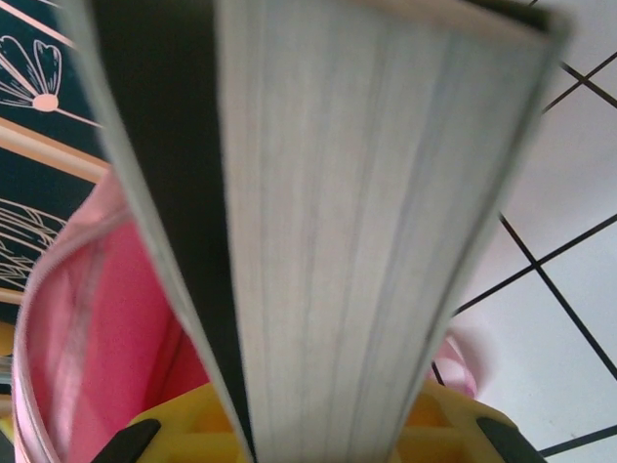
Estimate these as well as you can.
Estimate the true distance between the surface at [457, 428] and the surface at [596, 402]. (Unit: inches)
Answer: 8.2 inches
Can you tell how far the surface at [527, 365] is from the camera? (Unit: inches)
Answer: 9.7 inches
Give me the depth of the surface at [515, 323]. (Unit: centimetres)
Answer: 25.9 centimetres
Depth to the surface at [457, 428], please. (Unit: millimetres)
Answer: 69 millimetres
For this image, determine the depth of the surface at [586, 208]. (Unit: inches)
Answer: 9.9 inches
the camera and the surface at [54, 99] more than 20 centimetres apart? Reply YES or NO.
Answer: YES
